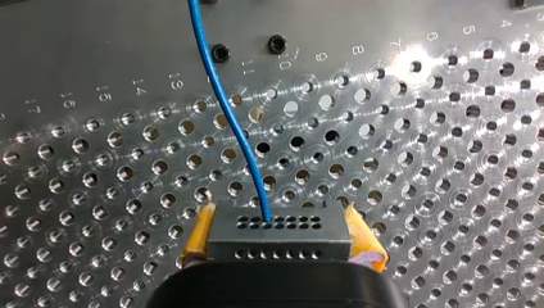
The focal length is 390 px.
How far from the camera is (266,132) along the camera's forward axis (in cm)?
21.9

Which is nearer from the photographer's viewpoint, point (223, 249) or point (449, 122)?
point (223, 249)

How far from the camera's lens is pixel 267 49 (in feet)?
0.683

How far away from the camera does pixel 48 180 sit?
22.2 cm

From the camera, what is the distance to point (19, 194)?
8.79 inches

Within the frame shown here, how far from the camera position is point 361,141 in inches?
8.70

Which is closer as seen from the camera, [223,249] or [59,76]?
[223,249]

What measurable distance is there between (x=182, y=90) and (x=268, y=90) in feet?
0.155

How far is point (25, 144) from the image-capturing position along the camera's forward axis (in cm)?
21.7

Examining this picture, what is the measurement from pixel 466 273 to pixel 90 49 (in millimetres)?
255

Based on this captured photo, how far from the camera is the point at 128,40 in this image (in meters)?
0.205

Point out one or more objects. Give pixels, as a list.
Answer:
- connector (279, 234)

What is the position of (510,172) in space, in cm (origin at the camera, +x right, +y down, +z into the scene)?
(14.0, 0.5, 23.0)

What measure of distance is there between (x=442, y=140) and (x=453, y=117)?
0.56 inches

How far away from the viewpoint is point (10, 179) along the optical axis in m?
0.221

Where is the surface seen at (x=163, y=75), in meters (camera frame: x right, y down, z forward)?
(-0.060, -0.049, 0.210)

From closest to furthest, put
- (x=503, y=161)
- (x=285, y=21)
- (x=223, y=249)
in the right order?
(x=223, y=249)
(x=285, y=21)
(x=503, y=161)

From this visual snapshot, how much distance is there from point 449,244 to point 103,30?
236mm
